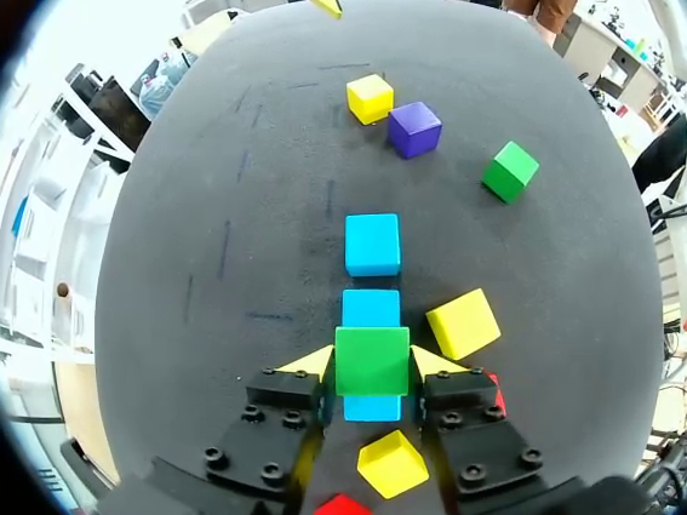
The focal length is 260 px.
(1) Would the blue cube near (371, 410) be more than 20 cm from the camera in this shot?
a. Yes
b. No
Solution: b
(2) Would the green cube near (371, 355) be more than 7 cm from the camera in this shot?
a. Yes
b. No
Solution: a
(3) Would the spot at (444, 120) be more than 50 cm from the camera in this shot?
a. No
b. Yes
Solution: a
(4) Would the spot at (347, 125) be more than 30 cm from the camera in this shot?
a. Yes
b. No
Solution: b
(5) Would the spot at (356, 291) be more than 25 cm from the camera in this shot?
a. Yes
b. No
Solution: b
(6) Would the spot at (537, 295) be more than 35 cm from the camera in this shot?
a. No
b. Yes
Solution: a
